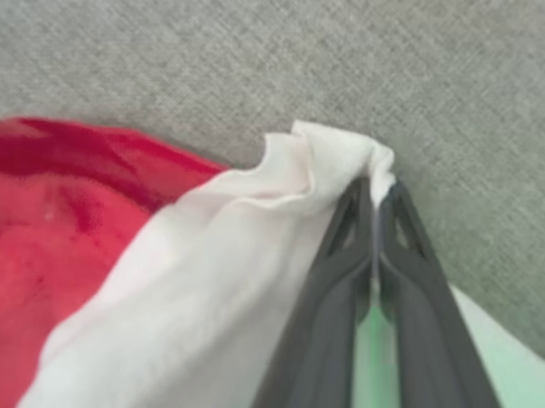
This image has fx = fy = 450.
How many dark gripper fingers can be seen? There are two dark gripper fingers.
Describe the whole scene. A dark two-fingered gripper pinches the edge of a piece of white fabric. Red fabric lies to the left, and a pale green area shows between and beside the gripper's fingers. Everything is above a grey, finely textured surface, and the image is somewhat blurry.
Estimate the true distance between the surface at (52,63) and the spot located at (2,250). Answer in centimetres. The surface at (52,63) and the spot located at (2,250) sit about 4.0 centimetres from each other.
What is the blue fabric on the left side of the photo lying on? The fabric on the left is red, not blue; it lies on a grey surface.
